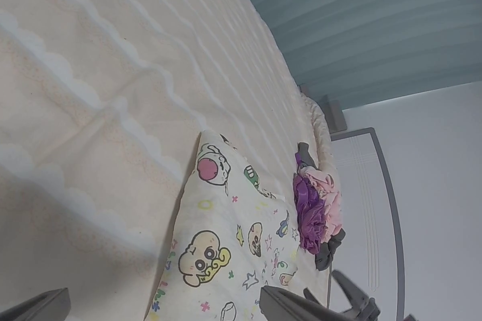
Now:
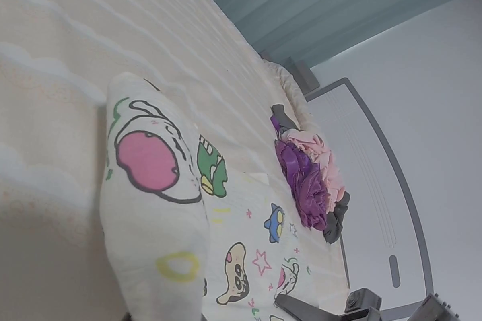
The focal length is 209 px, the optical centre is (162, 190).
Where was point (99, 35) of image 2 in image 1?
[207, 83]
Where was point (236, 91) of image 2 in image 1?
[275, 129]
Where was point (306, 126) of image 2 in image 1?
[324, 165]
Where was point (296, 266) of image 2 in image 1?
[291, 263]
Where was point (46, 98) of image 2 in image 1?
[188, 129]
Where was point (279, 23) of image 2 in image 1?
[323, 63]
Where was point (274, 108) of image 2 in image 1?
[300, 145]
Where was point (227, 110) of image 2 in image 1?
[267, 146]
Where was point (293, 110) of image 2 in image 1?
[316, 147]
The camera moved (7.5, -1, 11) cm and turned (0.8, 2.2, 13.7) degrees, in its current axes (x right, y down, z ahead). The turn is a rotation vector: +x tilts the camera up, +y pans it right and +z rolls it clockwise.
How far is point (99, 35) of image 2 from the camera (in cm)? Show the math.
Same point in image 1: (207, 83)
Lens distortion: too large to triangulate
Depth by eye ≈ 16.4 cm
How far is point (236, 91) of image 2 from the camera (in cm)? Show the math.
Same point in image 1: (275, 129)
Lens distortion: too large to triangulate
Depth by eye ≈ 38.2 cm
